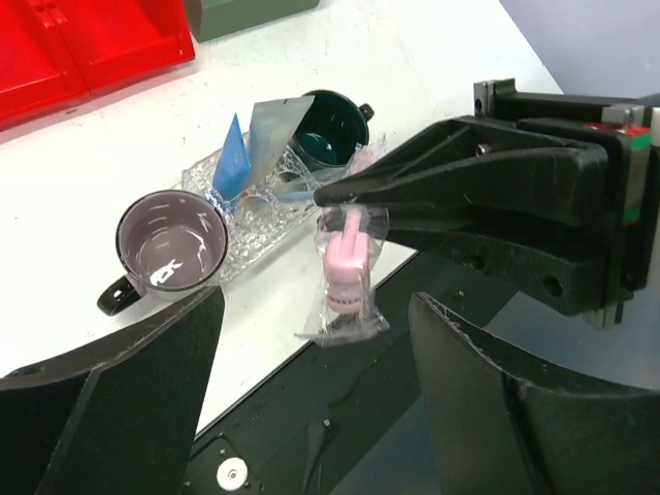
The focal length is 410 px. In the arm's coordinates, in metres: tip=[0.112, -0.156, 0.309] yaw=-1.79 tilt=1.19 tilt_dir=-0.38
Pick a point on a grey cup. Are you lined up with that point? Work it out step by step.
Grey cup: pixel (172, 242)
Spot straight below the gripper: (314, 298)
Offset right in the image ≈ -0.056 m
Offset up in the image ≈ 0.094 m
Image right, in the arm's axes = (cos(yaw), sin(yaw)) = (cos(-1.79), sin(-1.79)) = (-0.217, -0.976)
Image up, in the arm's axes = (-sin(yaw), cos(yaw)) = (0.976, -0.217)
Move = offset right * image right + offset up * image up = -0.056 * (-0.217, -0.976) + 0.094 * (0.976, -0.217) = (0.104, 0.034) m
Goal = tip + move = (0.112, -0.156) + (0.104, 0.034) = (0.216, -0.122) m
Length of the move = sqrt(0.104^2 + 0.034^2) = 0.109 m
Lined up (within 0.02 m)? 0.109 >= 0.02, so no
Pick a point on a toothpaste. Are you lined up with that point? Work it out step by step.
Toothpaste: pixel (273, 124)
Spot straight below the gripper: (314, 298)
Offset right in the image ≈ 0.012 m, after correcting for the viewing angle (in raw pixels, the point is left of the landing spot)
Offset up in the image ≈ 0.163 m
Image right, in the arm's axes = (cos(yaw), sin(yaw)) = (cos(-1.79), sin(-1.79)) = (-0.217, -0.976)
Image up, in the arm's axes = (-sin(yaw), cos(yaw)) = (0.976, -0.217)
Move = offset right * image right + offset up * image up = 0.012 * (-0.217, -0.976) + 0.163 * (0.976, -0.217) = (0.156, -0.047) m
Goal = tip + move = (0.112, -0.156) + (0.156, -0.047) = (0.268, -0.203) m
Length of the move = sqrt(0.156^2 + (-0.047)^2) = 0.163 m
Lined up (within 0.02 m)? 0.163 >= 0.02, so no
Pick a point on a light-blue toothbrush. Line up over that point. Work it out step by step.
Light-blue toothbrush: pixel (298, 196)
Spot straight below the gripper: (314, 298)
Offset right in the image ≈ 0.053 m, after correcting for the viewing angle (in raw pixels, the point is left of the landing spot)
Offset up in the image ≈ 0.133 m
Image right, in the arm's axes = (cos(yaw), sin(yaw)) = (cos(-1.79), sin(-1.79)) = (-0.217, -0.976)
Image up, in the arm's axes = (-sin(yaw), cos(yaw)) = (0.976, -0.217)
Move = offset right * image right + offset up * image up = 0.053 * (-0.217, -0.976) + 0.133 * (0.976, -0.217) = (0.118, -0.081) m
Goal = tip + move = (0.112, -0.156) + (0.118, -0.081) = (0.230, -0.237) m
Length of the move = sqrt(0.118^2 + (-0.081)^2) = 0.143 m
Lined up before the move (within 0.02 m)? 0.143 >= 0.02, so no
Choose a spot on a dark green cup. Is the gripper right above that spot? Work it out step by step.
Dark green cup: pixel (328, 132)
Spot straight below the gripper: (314, 298)
Offset right in the image ≈ 0.104 m
Offset up in the image ≈ 0.245 m
Image right, in the arm's axes = (cos(yaw), sin(yaw)) = (cos(-1.79), sin(-1.79)) = (-0.217, -0.976)
Image up, in the arm's axes = (-sin(yaw), cos(yaw)) = (0.976, -0.217)
Move = offset right * image right + offset up * image up = 0.104 * (-0.217, -0.976) + 0.245 * (0.976, -0.217) = (0.217, -0.155) m
Goal = tip + move = (0.112, -0.156) + (0.217, -0.155) = (0.329, -0.311) m
Length of the move = sqrt(0.217^2 + (-0.155)^2) = 0.267 m
Lined up (within 0.02 m)? 0.267 >= 0.02, so no
